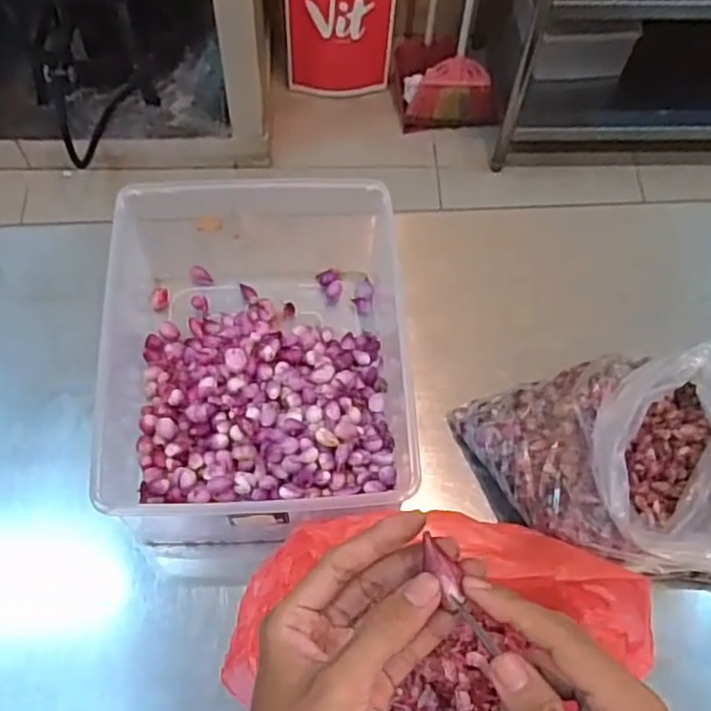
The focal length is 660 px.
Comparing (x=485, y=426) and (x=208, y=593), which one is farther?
(x=485, y=426)

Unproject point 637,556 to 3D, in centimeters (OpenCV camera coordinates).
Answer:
(24.5, 18.0, 55.9)

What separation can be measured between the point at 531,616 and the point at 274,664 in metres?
0.113

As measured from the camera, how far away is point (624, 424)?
0.579 metres

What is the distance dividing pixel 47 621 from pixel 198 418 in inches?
9.72

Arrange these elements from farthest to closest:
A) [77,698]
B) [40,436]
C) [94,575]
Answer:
[40,436] → [94,575] → [77,698]

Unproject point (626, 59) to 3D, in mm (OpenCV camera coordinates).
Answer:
(695, -718, 1948)

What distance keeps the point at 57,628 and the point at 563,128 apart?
5.969 feet

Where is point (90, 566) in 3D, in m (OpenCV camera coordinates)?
(-0.268, 0.217, 0.626)

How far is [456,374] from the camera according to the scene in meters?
1.147

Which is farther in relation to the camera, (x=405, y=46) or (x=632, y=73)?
(x=405, y=46)

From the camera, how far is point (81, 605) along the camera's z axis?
598 millimetres

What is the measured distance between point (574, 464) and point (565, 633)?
0.372 metres

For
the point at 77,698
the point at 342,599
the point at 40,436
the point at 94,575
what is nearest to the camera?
the point at 342,599

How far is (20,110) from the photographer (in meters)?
2.014

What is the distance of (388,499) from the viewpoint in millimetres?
616

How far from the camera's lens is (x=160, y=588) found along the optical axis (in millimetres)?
608

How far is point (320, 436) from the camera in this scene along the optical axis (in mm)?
641

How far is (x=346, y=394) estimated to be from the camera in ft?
2.247

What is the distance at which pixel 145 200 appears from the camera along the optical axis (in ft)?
2.366

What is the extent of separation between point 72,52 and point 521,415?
170.8 centimetres

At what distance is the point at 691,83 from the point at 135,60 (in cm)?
147.5
